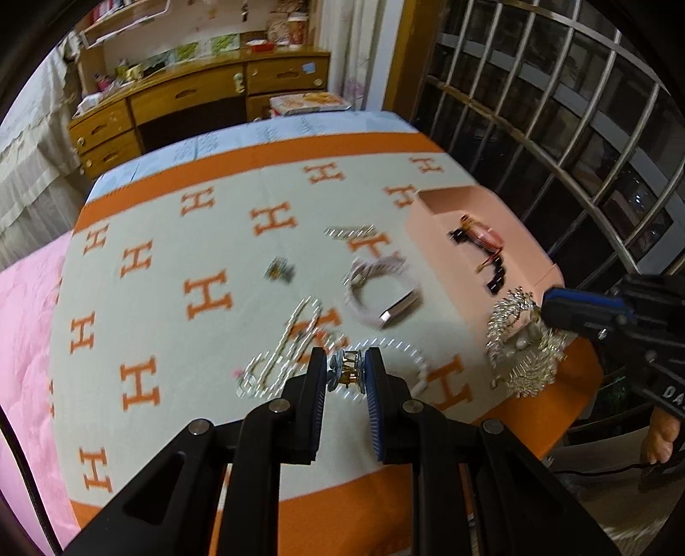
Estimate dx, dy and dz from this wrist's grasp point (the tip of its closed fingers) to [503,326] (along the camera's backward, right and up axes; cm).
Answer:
(-0.7, 10.0, 1.2)

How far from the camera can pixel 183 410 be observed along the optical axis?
170mm

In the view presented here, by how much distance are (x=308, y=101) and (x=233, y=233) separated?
2.475 ft

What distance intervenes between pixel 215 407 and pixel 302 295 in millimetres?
125

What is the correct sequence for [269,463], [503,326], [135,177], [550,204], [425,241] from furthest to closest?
1. [550,204]
2. [135,177]
3. [425,241]
4. [503,326]
5. [269,463]

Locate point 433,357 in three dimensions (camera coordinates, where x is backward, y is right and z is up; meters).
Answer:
(-0.217, 0.082, -0.059)

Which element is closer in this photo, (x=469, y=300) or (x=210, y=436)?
(x=210, y=436)

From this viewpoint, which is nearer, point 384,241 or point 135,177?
point 384,241

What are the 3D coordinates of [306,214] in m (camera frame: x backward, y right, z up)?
(-0.290, -0.039, 0.087)

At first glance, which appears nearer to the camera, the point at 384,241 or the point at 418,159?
the point at 384,241

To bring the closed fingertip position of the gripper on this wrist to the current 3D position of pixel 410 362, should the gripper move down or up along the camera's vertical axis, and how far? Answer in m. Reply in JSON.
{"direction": "down", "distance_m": 0.026}

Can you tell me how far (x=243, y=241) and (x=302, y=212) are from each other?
0.247 ft

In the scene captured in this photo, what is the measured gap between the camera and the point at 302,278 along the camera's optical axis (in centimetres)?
24.6

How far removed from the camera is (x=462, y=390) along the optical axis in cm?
20.3

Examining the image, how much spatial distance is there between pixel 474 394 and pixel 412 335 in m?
0.081

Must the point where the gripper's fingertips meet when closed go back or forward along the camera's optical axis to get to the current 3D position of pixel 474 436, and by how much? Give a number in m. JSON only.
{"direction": "back", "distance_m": 0.065}

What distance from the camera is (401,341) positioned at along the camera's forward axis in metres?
0.222

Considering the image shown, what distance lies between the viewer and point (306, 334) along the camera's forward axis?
21.7cm

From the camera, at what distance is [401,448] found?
0.219 feet

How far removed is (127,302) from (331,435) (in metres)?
0.240

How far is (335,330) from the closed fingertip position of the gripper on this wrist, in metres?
0.091

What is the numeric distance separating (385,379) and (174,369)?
0.614 feet

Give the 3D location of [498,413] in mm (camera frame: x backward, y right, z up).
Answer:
(-191, 146, -114)

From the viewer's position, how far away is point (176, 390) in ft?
0.583

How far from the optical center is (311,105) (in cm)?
71.3

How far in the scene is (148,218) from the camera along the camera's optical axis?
27.1cm

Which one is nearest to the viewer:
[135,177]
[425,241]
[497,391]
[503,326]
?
[503,326]
